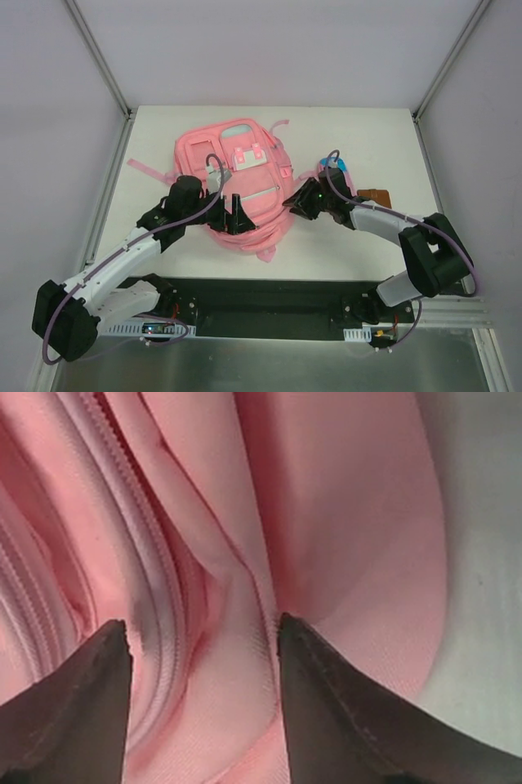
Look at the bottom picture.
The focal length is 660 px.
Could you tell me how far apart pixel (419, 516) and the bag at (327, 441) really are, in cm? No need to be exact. ~3cm.
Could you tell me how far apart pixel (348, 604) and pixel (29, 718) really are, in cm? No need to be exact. ~9cm.
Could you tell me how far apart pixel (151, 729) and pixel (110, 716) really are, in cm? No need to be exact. ~5cm.
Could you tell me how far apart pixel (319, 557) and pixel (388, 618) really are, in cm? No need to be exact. ~3cm.
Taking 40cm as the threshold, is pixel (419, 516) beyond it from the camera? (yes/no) No.
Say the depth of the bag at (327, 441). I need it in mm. ~138mm.
